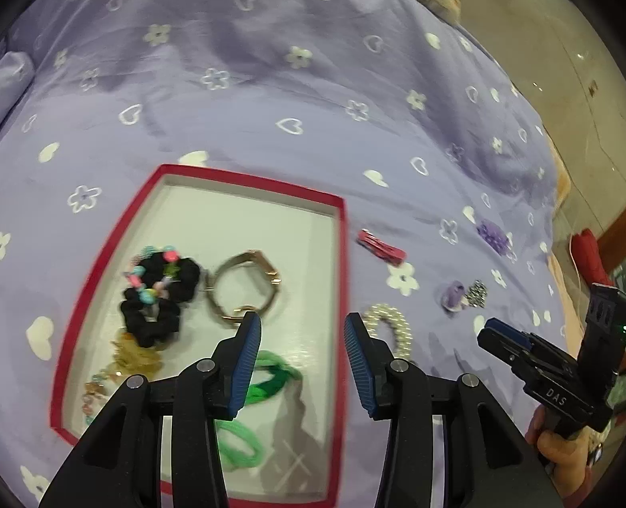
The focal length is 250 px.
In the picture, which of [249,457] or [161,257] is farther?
[161,257]

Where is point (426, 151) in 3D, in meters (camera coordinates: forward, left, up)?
(0.425, -0.227, 0.203)

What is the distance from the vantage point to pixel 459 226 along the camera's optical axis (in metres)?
0.35

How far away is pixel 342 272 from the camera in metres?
0.21

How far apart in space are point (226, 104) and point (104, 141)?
184 mm

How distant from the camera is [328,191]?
0.29 meters

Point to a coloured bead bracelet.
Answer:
(146, 292)

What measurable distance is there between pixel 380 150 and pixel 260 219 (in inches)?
9.78

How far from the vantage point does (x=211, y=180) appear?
0.25 m

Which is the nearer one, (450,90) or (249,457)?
(249,457)

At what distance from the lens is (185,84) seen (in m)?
0.26

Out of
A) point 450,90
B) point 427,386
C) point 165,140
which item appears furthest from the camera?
point 450,90

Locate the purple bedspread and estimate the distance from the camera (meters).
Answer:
(313, 93), 0.348 meters

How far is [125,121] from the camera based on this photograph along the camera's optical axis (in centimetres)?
23.3

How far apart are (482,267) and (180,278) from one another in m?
0.42

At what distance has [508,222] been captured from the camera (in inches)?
20.13

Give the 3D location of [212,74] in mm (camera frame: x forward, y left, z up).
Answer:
(280, 149, 276)

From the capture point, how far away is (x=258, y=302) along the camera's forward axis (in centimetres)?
20.0

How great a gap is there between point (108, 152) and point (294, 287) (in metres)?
0.29
